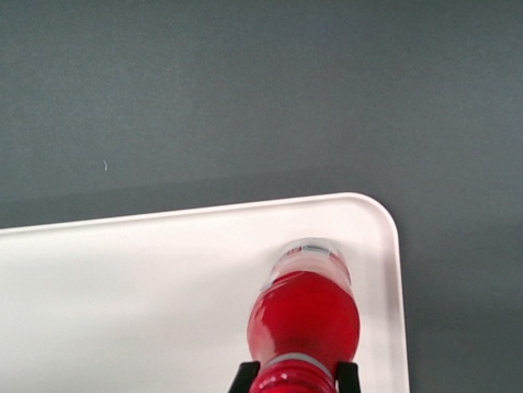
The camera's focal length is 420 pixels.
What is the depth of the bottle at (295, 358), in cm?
17.1
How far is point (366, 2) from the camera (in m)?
0.273
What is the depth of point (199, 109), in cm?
28.6
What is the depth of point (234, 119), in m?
0.287
